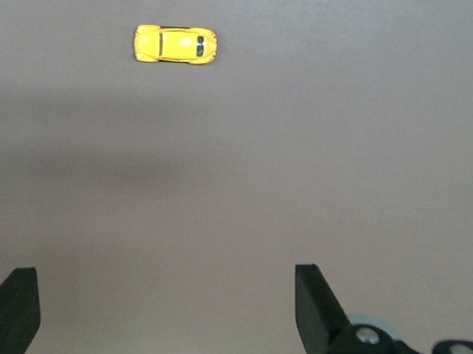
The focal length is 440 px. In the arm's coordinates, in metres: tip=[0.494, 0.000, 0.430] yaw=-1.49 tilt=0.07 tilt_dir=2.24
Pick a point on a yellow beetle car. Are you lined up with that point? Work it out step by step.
Yellow beetle car: at (157, 43)
Spot straight below the gripper: (205, 107)
Gap right in the picture ≈ -0.056 m
Gap up in the picture ≈ 0.086 m
Picture right, in the arm's axes = (cos(yaw), sin(yaw)) = (cos(-1.49), sin(-1.49)) = (0.081, -0.997)
Picture up, in the arm's axes = (-sin(yaw), cos(yaw)) = (0.997, 0.081)
Move = gap right · picture right + gap up · picture up = -0.056 · (0.081, -0.997) + 0.086 · (0.997, 0.081) = (0.081, 0.063) m
Goal = tip + move = (0.494, 0.000) + (0.081, 0.063) = (0.575, 0.063) m
Length of the move = √(0.081² + 0.063²) = 0.103 m
Lined up (within 0.02 m)? 0.103 ≥ 0.02, so no
